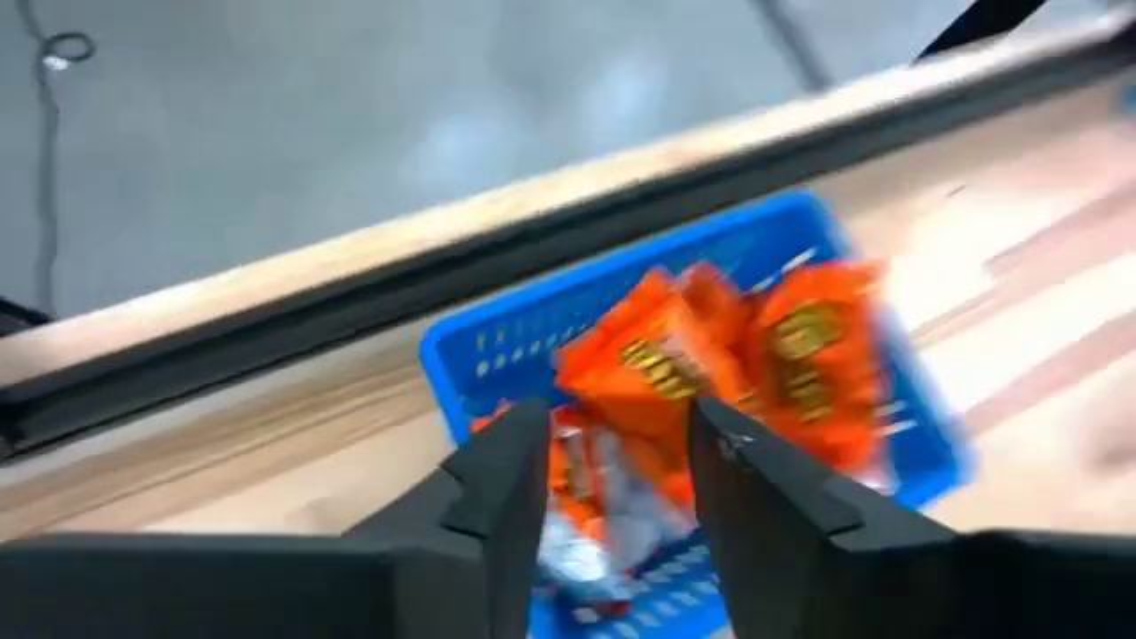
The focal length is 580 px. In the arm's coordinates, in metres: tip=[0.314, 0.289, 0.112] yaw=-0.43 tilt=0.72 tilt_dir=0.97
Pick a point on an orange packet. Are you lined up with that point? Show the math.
Orange packet: at (813, 371)
Spot straight below the gripper: (564, 475)
Error right in the image ≈ 0.083 m
Error up in the image ≈ 0.033 m
Image right, in the arm's axes = (cos(yaw), sin(yaw)) = (cos(-0.43), sin(-0.43)) = (0.909, -0.417)
Image up, in the arm's axes = (-sin(yaw), cos(yaw)) = (0.417, 0.909)
Move = error right * image right + error up * image up = 0.083 * (0.909, -0.417) + 0.033 * (0.417, 0.909) = (0.089, -0.005) m
Target = tip + move = (0.314, 0.289) + (0.089, -0.005) = (0.403, 0.284) m
Distance to move = sqrt(0.089^2 + (-0.005)^2) = 0.089 m
Lined up (within 0.02 m)? 0.089 >= 0.02, so no
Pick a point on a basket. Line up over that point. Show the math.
Basket: at (490, 345)
Spot straight below the gripper: (564, 475)
Error right in the image ≈ -0.026 m
Error up in the image ≈ 0.040 m
Image right, in the arm's axes = (cos(yaw), sin(yaw)) = (cos(-0.43), sin(-0.43)) = (0.909, -0.417)
Image up, in the arm's axes = (-sin(yaw), cos(yaw)) = (0.417, 0.909)
Move = error right * image right + error up * image up = -0.026 * (0.909, -0.417) + 0.040 * (0.417, 0.909) = (-0.007, 0.047) m
Target = tip + move = (0.314, 0.289) + (-0.007, 0.047) = (0.307, 0.336) m
Distance to move = sqrt((-0.007)^2 + 0.047^2) = 0.048 m
Lined up before the move (within 0.02 m)? 0.048 >= 0.02, so no
